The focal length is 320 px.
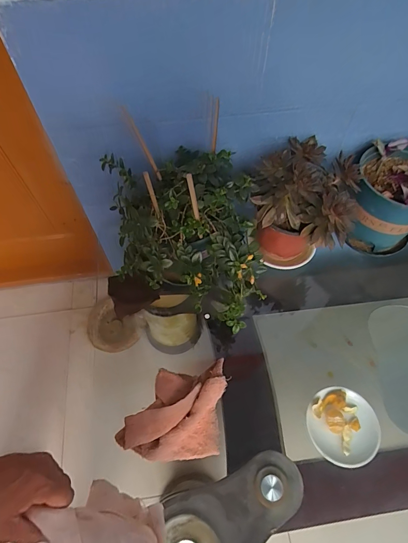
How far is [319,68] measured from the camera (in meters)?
0.58

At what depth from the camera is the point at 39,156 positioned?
88.1cm

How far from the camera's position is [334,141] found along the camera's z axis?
0.71 meters

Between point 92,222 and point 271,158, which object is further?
point 92,222

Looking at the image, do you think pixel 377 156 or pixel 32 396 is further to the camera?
pixel 32 396

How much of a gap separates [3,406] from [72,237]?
1.924ft

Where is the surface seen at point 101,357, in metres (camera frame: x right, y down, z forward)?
(-0.344, 0.290, 1.085)

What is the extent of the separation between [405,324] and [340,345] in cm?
21.4

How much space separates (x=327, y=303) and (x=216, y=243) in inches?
22.71

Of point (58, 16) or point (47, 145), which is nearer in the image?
point (58, 16)

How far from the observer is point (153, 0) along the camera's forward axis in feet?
1.49

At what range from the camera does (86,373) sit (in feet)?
3.50

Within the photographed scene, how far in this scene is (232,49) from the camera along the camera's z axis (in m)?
0.53

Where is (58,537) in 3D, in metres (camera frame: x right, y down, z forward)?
(-0.142, 0.259, 0.314)

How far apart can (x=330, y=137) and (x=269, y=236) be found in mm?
254

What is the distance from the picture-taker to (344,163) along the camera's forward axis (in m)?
0.65

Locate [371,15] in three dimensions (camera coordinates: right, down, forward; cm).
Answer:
(26.6, -40.8, 51.3)

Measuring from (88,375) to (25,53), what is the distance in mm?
893

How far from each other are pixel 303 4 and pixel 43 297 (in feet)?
3.86

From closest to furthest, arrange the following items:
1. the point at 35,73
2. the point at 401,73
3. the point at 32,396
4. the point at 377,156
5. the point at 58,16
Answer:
the point at 58,16 → the point at 35,73 → the point at 401,73 → the point at 377,156 → the point at 32,396

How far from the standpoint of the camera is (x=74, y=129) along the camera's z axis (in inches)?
24.22

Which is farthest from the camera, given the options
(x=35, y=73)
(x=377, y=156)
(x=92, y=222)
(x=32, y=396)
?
(x=32, y=396)

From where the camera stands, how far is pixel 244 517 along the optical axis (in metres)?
0.54
